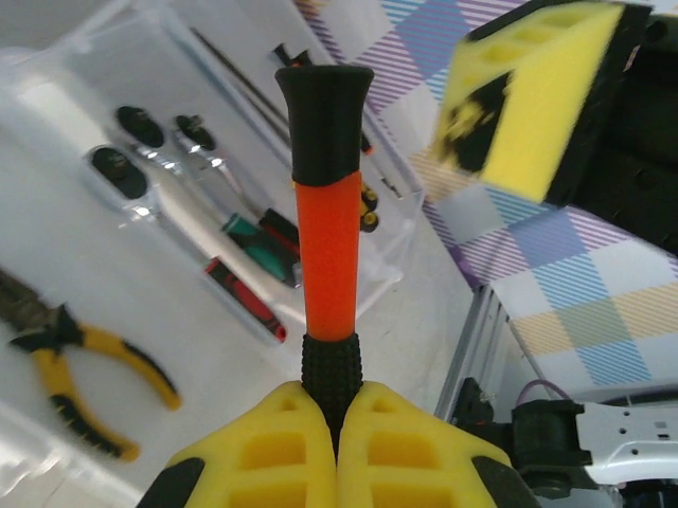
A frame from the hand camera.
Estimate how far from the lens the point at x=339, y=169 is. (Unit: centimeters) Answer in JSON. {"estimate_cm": 6.8}
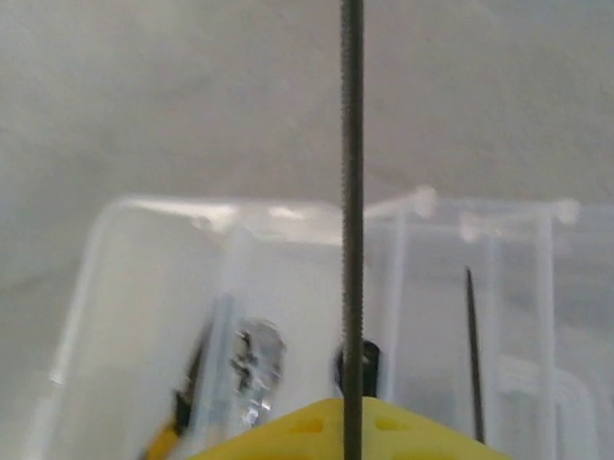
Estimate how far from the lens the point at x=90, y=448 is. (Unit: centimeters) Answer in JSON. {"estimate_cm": 30.3}
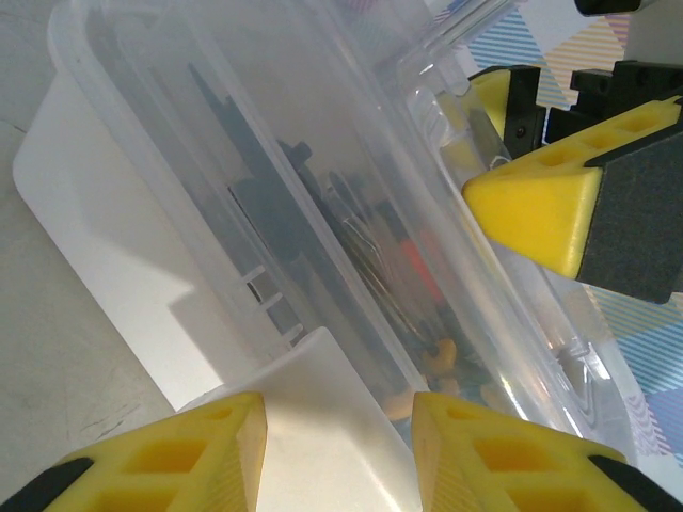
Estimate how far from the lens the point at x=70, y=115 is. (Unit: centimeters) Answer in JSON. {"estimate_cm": 12.2}
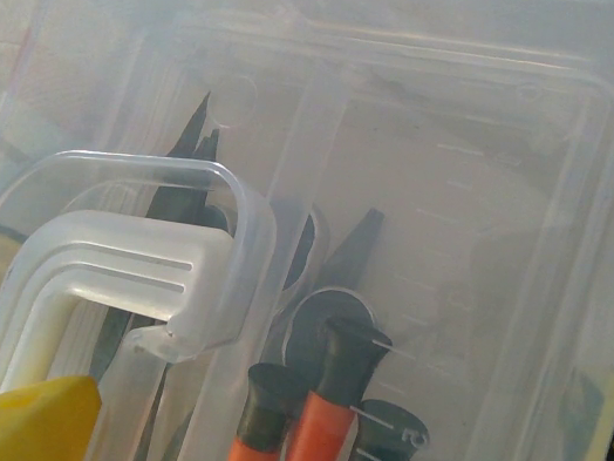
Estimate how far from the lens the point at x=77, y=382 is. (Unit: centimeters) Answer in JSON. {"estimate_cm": 9.2}
